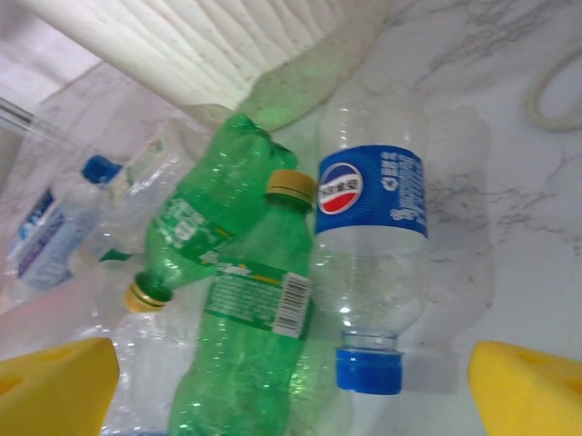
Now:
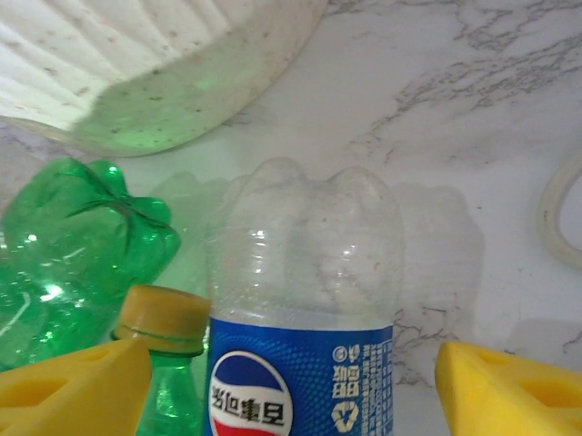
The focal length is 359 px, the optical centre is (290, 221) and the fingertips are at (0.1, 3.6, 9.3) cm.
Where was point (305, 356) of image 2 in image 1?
[367, 156]
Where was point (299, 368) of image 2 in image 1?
[364, 162]
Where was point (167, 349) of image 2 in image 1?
[295, 195]
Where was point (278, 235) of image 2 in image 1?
[354, 110]
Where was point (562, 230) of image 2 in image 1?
[540, 111]
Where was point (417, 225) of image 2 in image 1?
[447, 131]
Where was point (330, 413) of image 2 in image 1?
[381, 181]
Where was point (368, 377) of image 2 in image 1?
[403, 170]
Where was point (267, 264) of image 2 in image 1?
[349, 122]
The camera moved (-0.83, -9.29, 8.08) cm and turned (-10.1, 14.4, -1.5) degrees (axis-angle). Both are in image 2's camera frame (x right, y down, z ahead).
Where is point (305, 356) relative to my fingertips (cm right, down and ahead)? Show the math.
Match in image 1: (367, 156)
Lens distortion: small
Without the rotation = (367, 156) rotated by (10.1, -14.4, 1.5) degrees = (279, 91)
Shift in y = 91 - 356 = -265 px
Pixels from centre = 91 - 221 = -130 px
Depth = (focal length * move down - pixels from centre * move ahead) / shift = (359 * (-9.29) - (-130) * 8.08) / (-265) = (-3335.11 - (-1050.4)) / (-265) = -2284.71 / (-265) = 8.6 cm
Right of the camera = (x - centre x) * depth / focal length = (305 - 290) * 8.6 / 359 = 0.4 cm
Down from the camera = (y - centre y) * depth / focal length = (356 - 221) * 8.6 / 359 = 3.2 cm
Offset = (right, down, depth) - fingertips = (0.4, 3.2, 8.6) - (0.1, 3.6, 9.3) = (0.3, -0.4, -0.7) cm
Between the fingers? yes
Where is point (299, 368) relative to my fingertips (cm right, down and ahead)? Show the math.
Match in image 1: (364, 162)
Lens distortion: small
Without the rotation = (364, 162) rotated by (10.1, -14.4, 1.5) degrees = (276, 97)
Shift in y = 97 - 368 = -271 px
Pixels from centre = 97 - 221 = -124 px
Depth = (focal length * move down - pixels from centre * move ahead) / shift = (359 * (-9.29) - (-124) * 8.08) / (-271) = (-3335.11 - (-1001.92)) / (-271) = -2333.19 / (-271) = 8.6 cm
Right of the camera = (x - centre x) * depth / focal length = (299 - 290) * 8.6 / 359 = 0.2 cm
Down from the camera = (y - centre y) * depth / focal length = (368 - 221) * 8.6 / 359 = 3.5 cm
Offset = (right, down, depth) - fingertips = (0.2, 3.5, 8.6) - (0.1, 3.6, 9.3) = (0.1, -0.1, -0.7) cm
Between the fingers? yes
